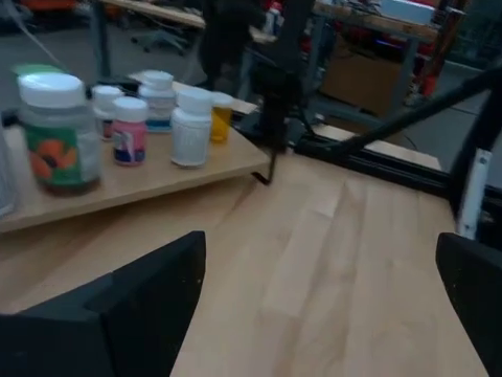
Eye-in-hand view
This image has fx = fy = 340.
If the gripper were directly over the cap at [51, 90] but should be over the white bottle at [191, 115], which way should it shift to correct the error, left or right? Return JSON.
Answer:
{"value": "right"}
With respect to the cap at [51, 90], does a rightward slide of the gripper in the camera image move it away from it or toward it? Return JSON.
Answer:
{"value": "away from it"}
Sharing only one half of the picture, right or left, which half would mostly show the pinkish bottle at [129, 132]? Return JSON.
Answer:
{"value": "left"}
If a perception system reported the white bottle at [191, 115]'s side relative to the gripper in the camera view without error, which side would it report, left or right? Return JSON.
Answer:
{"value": "left"}
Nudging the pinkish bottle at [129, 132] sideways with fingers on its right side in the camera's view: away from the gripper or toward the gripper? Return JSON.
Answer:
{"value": "away from the gripper"}
